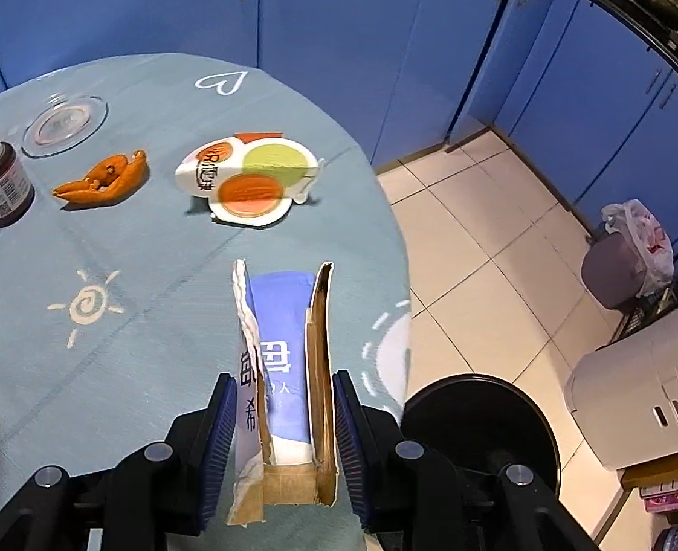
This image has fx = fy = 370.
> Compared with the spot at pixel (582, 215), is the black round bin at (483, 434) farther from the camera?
Nope.
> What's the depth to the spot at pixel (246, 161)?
The depth is 19.1 cm.
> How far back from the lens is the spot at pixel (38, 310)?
15.9 cm, roughly.
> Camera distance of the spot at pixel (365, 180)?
Depth: 24.8 cm.
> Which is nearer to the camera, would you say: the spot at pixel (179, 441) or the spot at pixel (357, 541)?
Going with the spot at pixel (179, 441).
